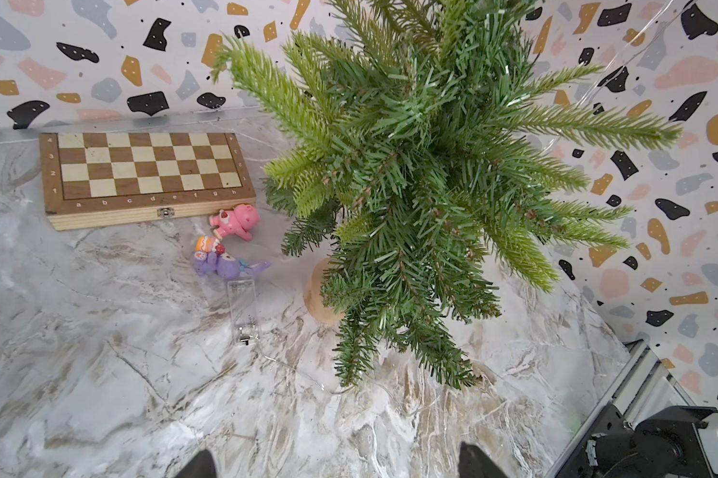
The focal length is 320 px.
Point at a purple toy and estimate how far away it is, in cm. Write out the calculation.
Location: (210, 262)
Opposite edges: (191, 260), (261, 272)
Size in pixels = sqrt((261 - 191)**2 + (272 - 260)**2) = 71 px
Physical size ~ 8.4 cm
Distance = focal length * physical size / size in pixels = 320 * 8.4 / 71 = 37.9 cm
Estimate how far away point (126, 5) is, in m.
0.397
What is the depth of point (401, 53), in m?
0.203
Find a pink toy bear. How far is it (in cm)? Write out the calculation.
Location: (233, 222)
Opposite edges: (209, 220), (257, 223)
Size in pixels = sqrt((257 - 209)**2 + (223 - 220)**2) = 48 px
Physical size ~ 6.4 cm
Distance = focal length * physical size / size in pixels = 320 * 6.4 / 48 = 42.7 cm
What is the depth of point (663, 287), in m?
0.622
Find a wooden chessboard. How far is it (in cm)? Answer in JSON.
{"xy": [114, 178], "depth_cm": 40.4}
